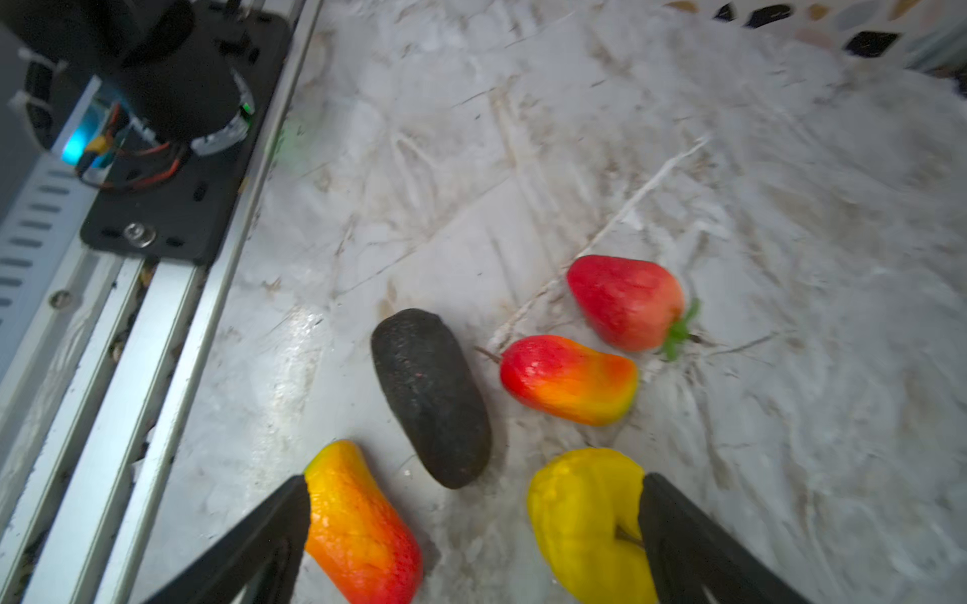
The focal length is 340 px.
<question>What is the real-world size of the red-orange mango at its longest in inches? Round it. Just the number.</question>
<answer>3</answer>
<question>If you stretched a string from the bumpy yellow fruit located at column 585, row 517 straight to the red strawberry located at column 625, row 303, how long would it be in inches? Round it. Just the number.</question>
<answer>4</answer>
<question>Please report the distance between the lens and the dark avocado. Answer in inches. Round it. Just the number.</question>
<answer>7</answer>
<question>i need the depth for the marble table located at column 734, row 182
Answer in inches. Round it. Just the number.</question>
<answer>12</answer>
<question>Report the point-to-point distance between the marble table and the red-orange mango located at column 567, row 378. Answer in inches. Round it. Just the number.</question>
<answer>10</answer>
